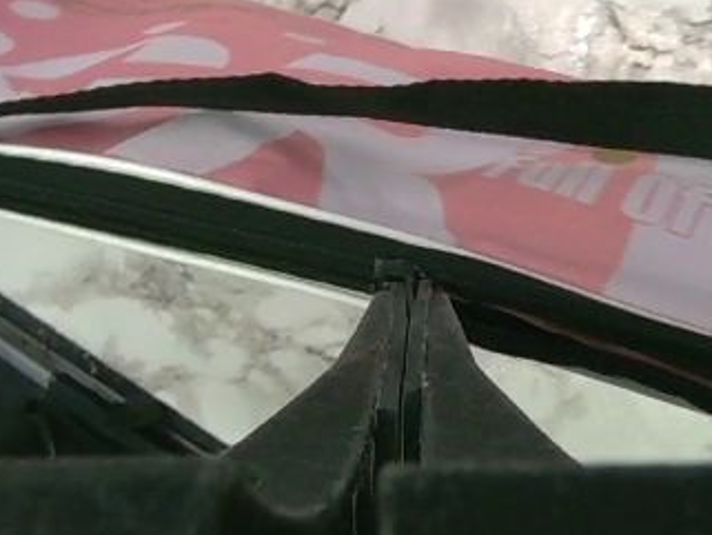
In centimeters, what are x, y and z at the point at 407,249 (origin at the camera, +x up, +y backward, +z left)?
(0.4, -16.7, -1.0)

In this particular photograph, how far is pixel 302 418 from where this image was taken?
94 mm

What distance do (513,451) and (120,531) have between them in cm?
5.2

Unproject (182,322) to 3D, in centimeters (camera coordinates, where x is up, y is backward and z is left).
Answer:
(-2.8, -47.1, 8.9)

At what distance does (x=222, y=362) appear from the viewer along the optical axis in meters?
0.453

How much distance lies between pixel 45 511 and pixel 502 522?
0.018 metres

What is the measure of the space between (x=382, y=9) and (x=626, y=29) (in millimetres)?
115

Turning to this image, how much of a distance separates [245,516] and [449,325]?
3.32 inches

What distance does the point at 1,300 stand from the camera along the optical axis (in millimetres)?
580

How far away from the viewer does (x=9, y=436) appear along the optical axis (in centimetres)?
51.5

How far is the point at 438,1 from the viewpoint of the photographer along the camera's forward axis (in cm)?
36.0

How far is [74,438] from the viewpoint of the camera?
518mm

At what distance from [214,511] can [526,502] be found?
1.4 cm

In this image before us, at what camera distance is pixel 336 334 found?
0.405 metres

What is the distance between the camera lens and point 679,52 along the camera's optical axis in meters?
0.297

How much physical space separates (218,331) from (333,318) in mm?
77

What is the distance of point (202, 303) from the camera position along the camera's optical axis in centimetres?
46.1

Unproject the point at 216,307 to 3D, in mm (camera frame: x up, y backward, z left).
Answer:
(-19, -455, 70)
